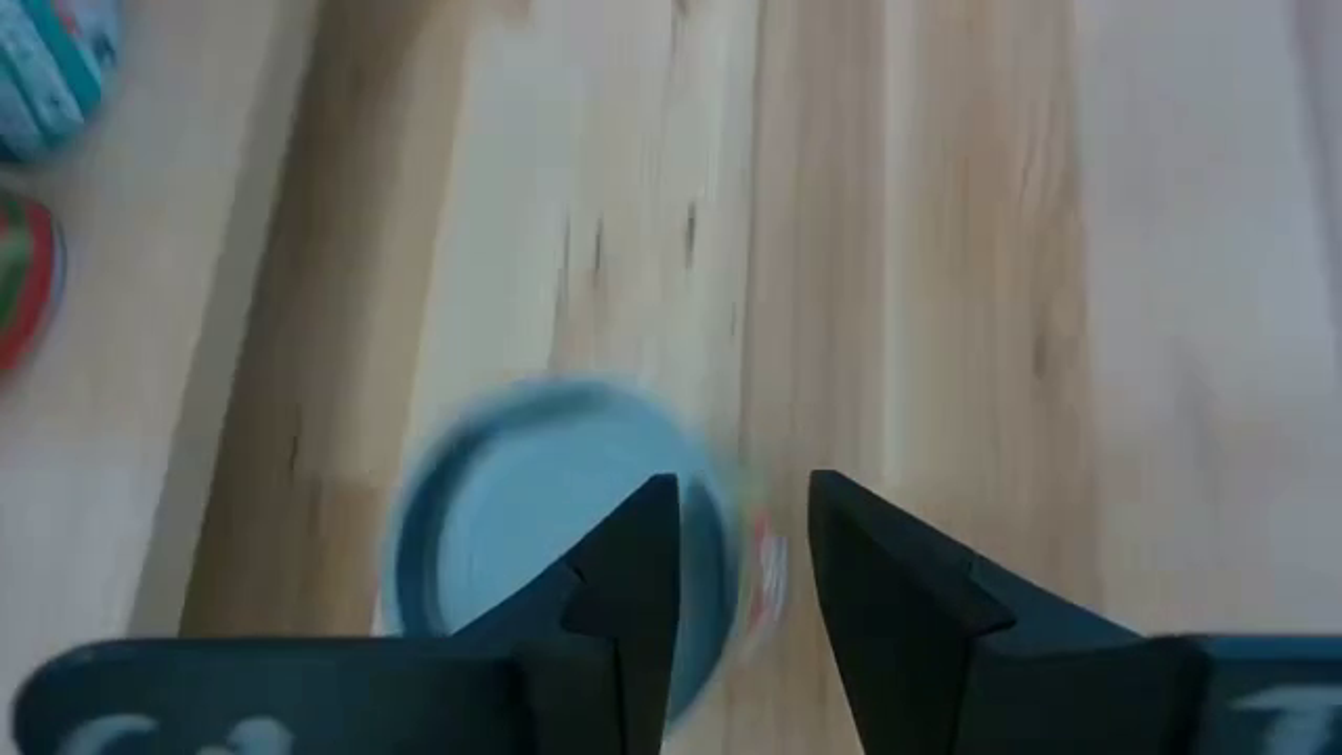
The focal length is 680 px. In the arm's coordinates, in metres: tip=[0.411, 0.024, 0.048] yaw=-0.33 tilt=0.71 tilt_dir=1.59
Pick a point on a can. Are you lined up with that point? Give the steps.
Can: pixel (518, 491)
Spot straight below the gripper: (789, 532)
Error right in the picture ≈ -0.045 m
Error up in the picture ≈ 0.004 m
Picture right, in the arm's axes = (cos(yaw), sin(yaw)) = (cos(-0.33), sin(-0.33)) = (0.946, -0.324)
Picture up, in the arm's axes = (-sin(yaw), cos(yaw)) = (0.324, 0.946)
Move = error right × picture right + error up × picture up = -0.045 × (0.946, -0.324) + 0.004 × (0.324, 0.946) = (-0.041, 0.018) m
Goal = tip + move = (0.411, 0.024) + (-0.041, 0.018) = (0.370, 0.042) m
Length of the move = √((-0.041)² + 0.018²) = 0.045 m
Lined up (within 0.02 m)? 0.045 ≥ 0.02, so no
